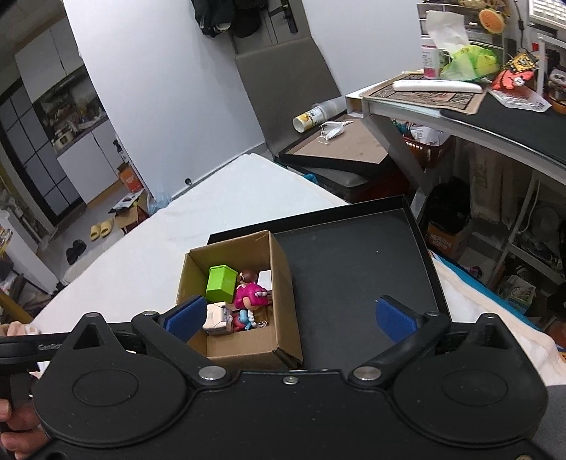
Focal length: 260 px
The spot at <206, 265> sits 43.4 centimeters from the camera.
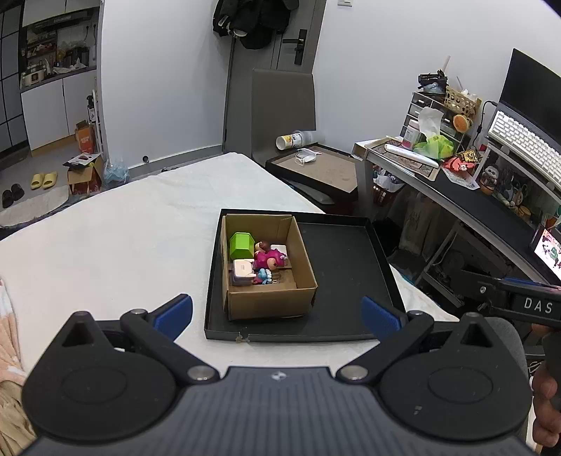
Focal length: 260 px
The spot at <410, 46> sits 71.6 centimeters from the camera.
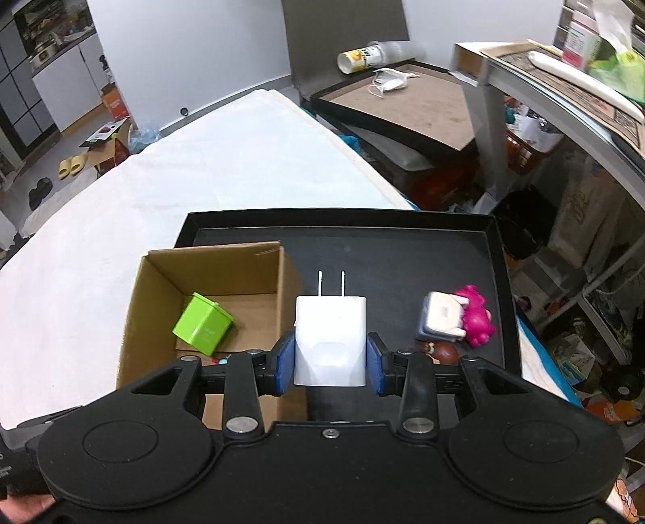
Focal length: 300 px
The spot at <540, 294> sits 78.4 centimeters from the camera.
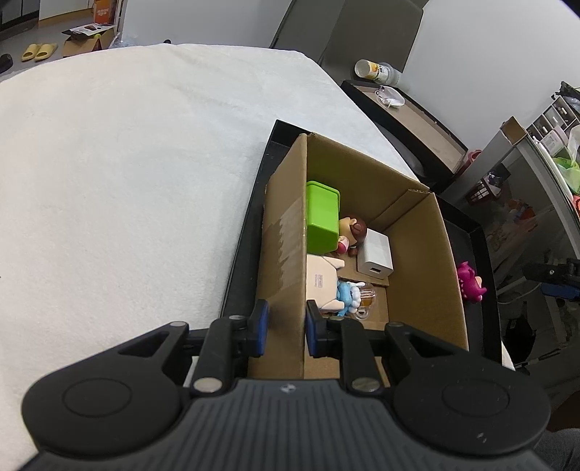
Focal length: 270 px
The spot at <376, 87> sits 68.5 centimeters from the camera.
